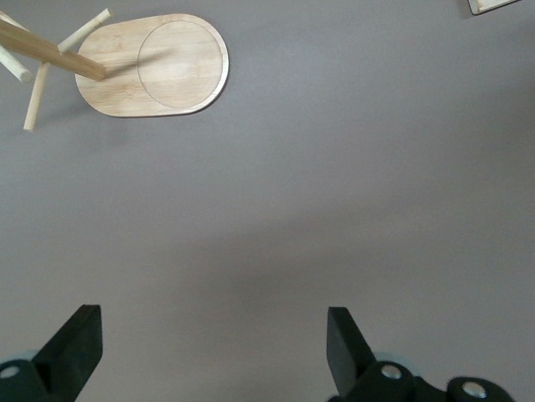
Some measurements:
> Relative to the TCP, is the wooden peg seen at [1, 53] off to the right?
No
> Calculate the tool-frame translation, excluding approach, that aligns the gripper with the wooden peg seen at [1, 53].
Left by 6.5 in, up by 5.4 in
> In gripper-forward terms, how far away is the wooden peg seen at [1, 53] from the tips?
5.0 in
